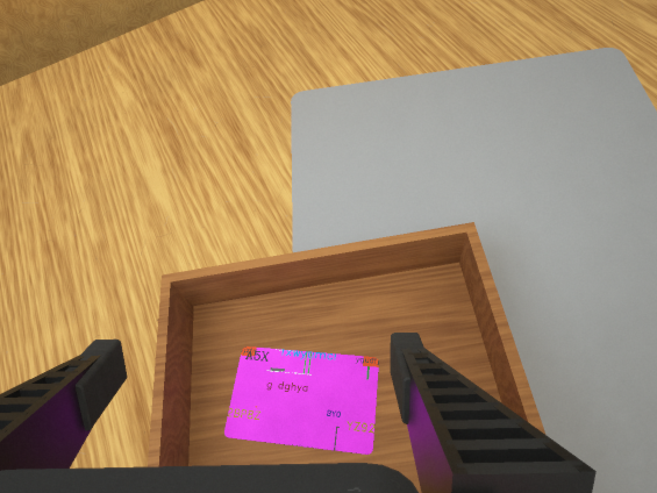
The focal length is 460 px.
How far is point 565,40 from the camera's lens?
401 mm

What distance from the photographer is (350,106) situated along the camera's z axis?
0.39m

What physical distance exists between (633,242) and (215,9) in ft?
1.46

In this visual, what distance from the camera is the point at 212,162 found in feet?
1.26

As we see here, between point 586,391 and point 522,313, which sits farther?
point 522,313

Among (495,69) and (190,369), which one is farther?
(495,69)

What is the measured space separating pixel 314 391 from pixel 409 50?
31.2 centimetres

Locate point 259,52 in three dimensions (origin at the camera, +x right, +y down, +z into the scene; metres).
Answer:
(-0.066, -0.186, 0.447)

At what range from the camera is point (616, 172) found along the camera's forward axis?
32.5cm

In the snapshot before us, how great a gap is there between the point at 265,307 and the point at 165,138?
195 mm

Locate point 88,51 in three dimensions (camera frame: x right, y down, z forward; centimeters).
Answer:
(-25.2, -20.5, 48.5)

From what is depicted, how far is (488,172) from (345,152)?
0.11 m

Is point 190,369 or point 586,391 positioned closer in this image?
point 586,391

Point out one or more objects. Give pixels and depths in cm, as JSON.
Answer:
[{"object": "tray", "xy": [327, 320], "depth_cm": 29.5}, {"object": "card", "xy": [305, 399], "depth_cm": 27.1}]

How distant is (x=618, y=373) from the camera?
0.26 meters

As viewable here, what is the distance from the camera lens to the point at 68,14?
509 mm

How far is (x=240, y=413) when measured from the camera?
27.1 cm

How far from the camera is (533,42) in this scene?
405mm
